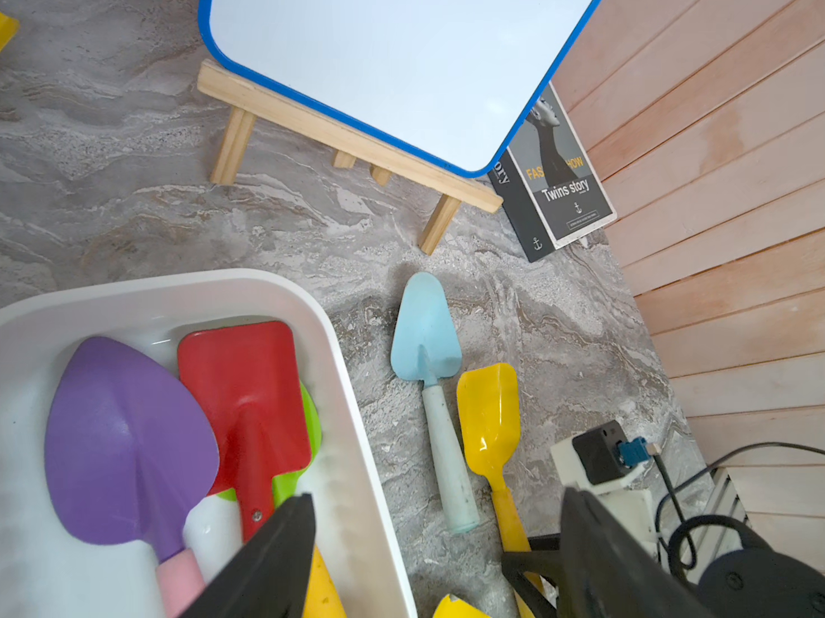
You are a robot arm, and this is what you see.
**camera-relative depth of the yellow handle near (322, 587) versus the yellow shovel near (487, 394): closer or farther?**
closer

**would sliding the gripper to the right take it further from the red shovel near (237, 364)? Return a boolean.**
true

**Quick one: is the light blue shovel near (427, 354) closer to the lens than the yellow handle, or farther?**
farther

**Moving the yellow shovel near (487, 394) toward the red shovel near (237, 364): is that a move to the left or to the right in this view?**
left

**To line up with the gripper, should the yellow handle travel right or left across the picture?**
right

